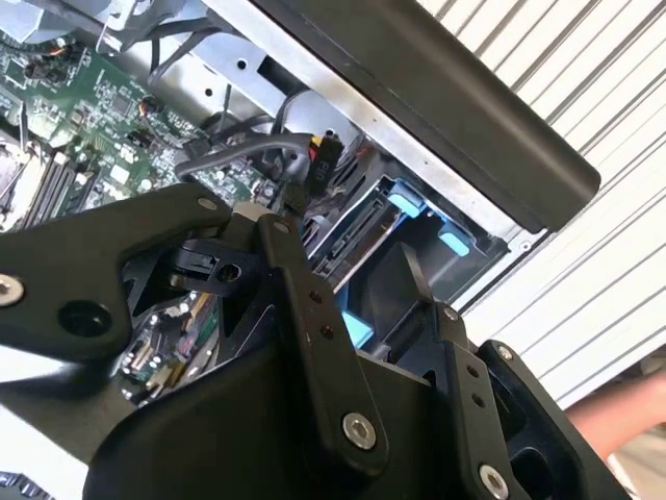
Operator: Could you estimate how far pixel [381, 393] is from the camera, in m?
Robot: Maybe 0.083 metres.
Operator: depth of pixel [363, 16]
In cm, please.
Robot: I'd estimate 15.1 centimetres.
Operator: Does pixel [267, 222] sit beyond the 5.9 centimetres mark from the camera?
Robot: yes
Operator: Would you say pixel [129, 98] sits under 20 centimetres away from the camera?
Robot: no
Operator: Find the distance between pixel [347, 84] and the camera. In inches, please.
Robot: Depth: 6.4 inches.
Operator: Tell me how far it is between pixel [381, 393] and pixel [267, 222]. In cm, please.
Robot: It comes to 5.6 centimetres.
